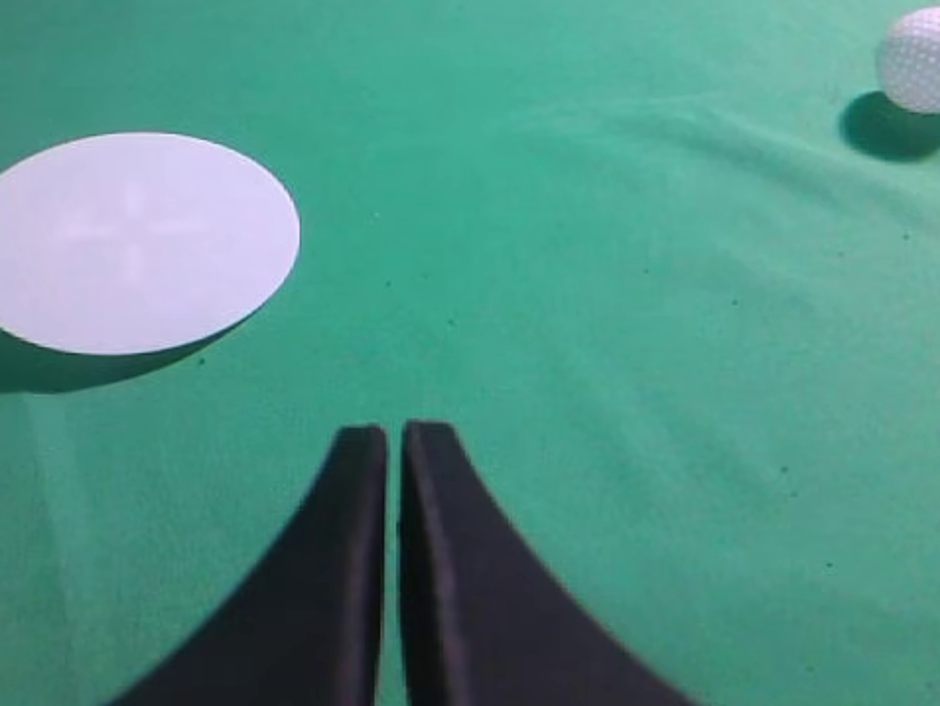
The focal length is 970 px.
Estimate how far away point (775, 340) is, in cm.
29.8
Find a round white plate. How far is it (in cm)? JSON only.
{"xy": [115, 245], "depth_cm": 34.2}
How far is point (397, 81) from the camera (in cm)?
42.9
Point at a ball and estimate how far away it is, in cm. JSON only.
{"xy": [939, 54], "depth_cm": 35.7}
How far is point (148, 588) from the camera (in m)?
0.248
